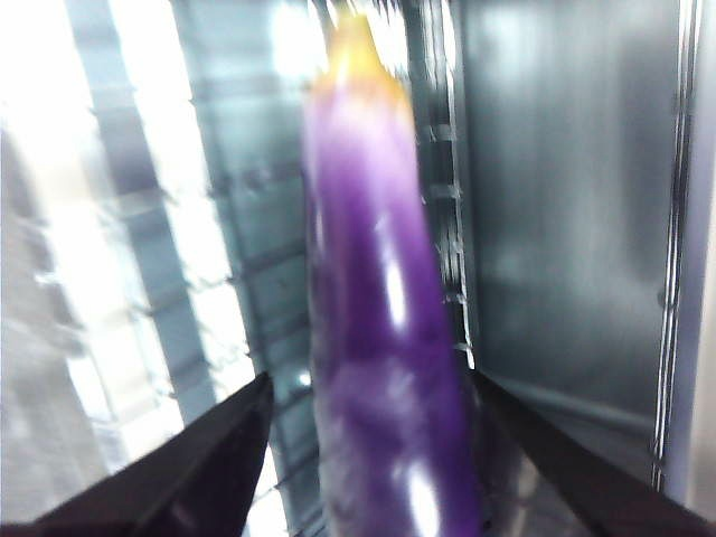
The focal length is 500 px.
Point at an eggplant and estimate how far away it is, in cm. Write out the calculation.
Pixel: (398, 478)
Edge pixels: (309, 285), (437, 273)
Size in pixels = √((437 - 309)² + (285 - 273)²) = 129 px
Actual size ≈ 3.1 cm
Depth = focal length · actual size / size in pixels = 500 · 3.1 / 129 = 12.0 cm
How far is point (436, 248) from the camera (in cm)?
26.4
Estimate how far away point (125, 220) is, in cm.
16.2
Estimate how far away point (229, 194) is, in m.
0.171
